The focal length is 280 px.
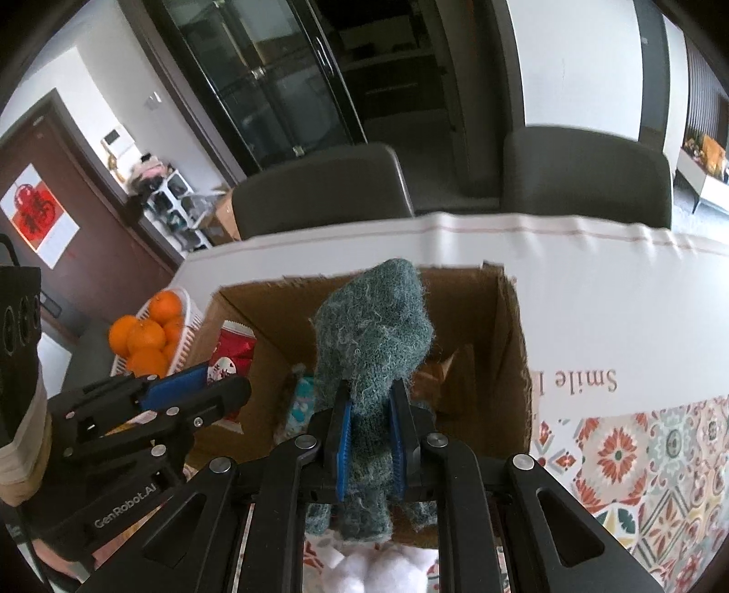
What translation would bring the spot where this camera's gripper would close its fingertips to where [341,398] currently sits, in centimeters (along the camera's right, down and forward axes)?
(-1.1, -0.5, -2.6)

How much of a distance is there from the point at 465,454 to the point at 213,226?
1808 millimetres

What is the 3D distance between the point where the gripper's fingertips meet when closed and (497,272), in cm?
10.0

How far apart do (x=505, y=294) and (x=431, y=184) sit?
1.722 meters

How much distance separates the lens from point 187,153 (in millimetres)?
1209

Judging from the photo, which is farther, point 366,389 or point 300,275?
point 300,275

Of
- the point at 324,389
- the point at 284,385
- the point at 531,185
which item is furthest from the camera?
the point at 531,185

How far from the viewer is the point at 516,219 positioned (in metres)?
0.363

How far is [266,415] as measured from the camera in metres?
0.281

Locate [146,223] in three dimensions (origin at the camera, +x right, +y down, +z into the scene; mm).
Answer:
(-1480, -605, 1359)

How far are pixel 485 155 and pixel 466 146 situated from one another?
0.112 metres

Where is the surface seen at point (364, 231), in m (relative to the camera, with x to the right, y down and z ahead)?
(-0.006, -0.136, 0.449)

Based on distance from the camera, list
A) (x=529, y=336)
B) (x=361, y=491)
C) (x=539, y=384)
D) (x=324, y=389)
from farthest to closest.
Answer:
(x=529, y=336)
(x=539, y=384)
(x=324, y=389)
(x=361, y=491)

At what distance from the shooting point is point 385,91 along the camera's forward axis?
2214mm

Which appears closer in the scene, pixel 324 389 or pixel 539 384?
pixel 324 389

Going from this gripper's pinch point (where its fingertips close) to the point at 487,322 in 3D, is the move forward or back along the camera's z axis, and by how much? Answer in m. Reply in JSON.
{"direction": "forward", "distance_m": 0.063}

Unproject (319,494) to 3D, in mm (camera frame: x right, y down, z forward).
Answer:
(-13, 48, 64)

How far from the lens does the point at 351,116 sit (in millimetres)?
1062

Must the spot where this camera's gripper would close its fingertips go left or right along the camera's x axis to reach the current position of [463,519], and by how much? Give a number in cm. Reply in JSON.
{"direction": "right", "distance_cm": 1.9}

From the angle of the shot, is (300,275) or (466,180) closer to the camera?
(300,275)

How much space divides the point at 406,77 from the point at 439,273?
2994 millimetres

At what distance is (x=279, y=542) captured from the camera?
0.041 meters

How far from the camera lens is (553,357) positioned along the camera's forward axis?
0.250 meters

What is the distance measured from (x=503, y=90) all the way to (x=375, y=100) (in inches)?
81.73

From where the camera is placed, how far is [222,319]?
0.755ft

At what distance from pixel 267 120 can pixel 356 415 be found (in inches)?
61.52

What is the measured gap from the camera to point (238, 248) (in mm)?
554
